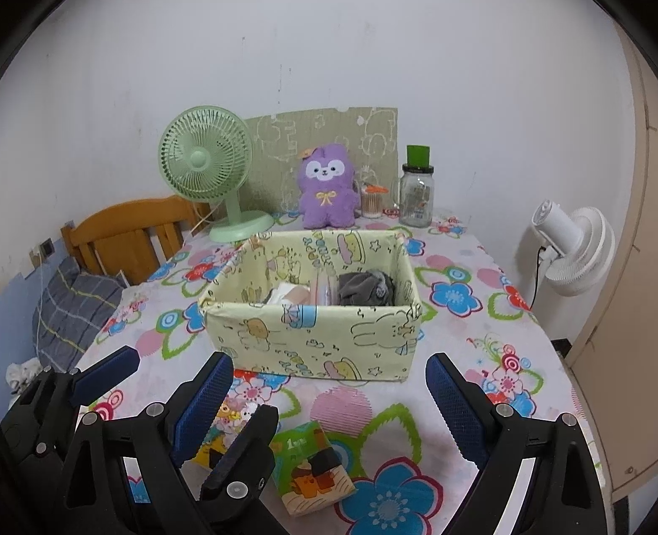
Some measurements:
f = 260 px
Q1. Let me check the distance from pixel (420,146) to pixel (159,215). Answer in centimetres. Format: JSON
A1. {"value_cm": 79.3}

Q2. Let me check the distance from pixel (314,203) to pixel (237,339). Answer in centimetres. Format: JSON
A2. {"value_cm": 40.9}

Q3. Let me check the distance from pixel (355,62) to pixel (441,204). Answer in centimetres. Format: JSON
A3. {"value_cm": 45.3}

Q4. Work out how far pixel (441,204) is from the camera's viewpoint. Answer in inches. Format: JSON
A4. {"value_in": 26.3}

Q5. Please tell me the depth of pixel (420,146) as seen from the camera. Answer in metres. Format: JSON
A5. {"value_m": 0.486}

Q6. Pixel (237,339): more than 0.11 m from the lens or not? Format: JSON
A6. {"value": true}

